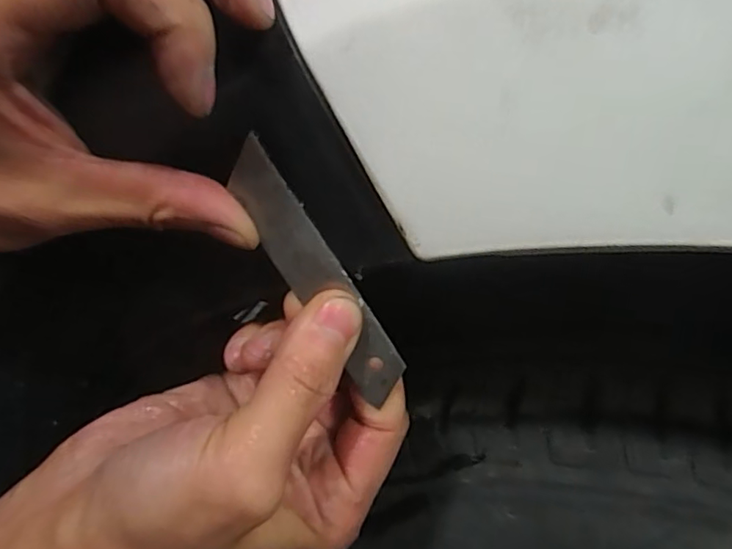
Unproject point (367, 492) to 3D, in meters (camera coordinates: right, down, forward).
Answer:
(0.000, 0.071, 0.184)

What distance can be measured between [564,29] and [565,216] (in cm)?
4.3

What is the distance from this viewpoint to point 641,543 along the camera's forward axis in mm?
208

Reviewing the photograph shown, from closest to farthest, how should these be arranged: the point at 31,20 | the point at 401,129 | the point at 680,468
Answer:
the point at 31,20 → the point at 401,129 → the point at 680,468

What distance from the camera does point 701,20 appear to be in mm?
119

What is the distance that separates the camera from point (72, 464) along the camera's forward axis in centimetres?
17.9

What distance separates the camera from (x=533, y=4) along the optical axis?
12.7 centimetres

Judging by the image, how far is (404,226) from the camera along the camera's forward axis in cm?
15.8

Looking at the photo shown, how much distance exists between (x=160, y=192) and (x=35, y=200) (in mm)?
33

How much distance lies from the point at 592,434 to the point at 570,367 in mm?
27

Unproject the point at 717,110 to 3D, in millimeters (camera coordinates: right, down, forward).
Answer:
(75, -35, 124)

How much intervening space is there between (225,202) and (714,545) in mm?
202

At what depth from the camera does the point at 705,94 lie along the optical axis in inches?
4.86

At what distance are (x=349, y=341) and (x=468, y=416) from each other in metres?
0.095

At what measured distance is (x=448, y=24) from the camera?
135mm

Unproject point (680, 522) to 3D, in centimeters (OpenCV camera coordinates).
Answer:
(11.1, 8.7, 20.5)

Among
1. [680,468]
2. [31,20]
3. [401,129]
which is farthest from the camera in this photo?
[680,468]

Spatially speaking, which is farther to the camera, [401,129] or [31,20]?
[401,129]

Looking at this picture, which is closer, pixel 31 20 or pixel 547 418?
pixel 31 20

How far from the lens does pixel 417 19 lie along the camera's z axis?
13.7 cm

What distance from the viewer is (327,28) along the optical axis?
0.478 ft

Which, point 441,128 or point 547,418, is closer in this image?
point 441,128
